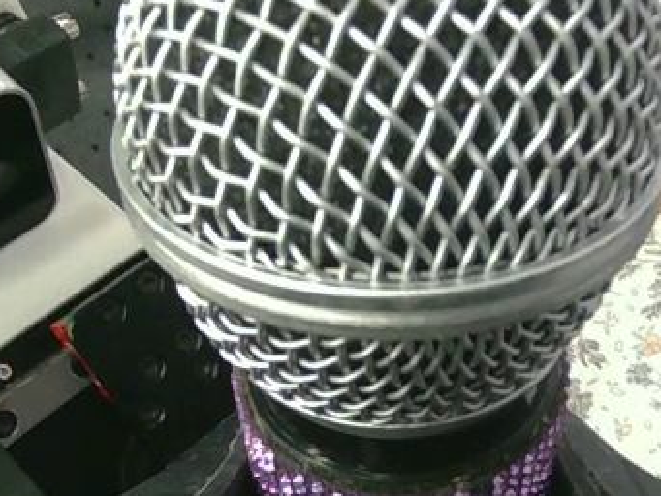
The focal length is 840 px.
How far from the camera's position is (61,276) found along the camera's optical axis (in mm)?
178

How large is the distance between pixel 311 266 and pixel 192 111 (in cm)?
1.6

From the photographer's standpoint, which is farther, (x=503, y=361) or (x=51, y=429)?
(x=51, y=429)

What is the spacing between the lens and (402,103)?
0.209 ft

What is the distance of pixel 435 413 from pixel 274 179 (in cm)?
2.8

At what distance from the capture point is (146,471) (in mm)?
184

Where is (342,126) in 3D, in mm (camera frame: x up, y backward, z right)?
(9, -65, 1)

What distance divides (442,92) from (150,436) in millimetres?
135

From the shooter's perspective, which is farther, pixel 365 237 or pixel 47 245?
pixel 47 245

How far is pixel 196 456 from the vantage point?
0.362ft

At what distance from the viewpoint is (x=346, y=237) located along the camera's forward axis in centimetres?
6.7

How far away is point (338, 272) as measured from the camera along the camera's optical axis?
67 millimetres

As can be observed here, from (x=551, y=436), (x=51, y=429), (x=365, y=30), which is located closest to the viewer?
(x=365, y=30)

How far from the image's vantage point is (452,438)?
0.281 ft

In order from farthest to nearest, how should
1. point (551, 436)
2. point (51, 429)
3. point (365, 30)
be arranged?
point (51, 429) → point (551, 436) → point (365, 30)

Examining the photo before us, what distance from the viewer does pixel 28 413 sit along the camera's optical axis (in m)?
0.172

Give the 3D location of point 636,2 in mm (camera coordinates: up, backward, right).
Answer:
(19, -66, 24)

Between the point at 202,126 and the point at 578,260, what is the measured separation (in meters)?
0.033

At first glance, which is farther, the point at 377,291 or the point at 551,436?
the point at 551,436

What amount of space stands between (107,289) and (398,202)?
12.2cm

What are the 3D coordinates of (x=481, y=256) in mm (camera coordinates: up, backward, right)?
(-1, -67, 12)

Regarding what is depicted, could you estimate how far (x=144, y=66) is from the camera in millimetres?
73

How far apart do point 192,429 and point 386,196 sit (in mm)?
131
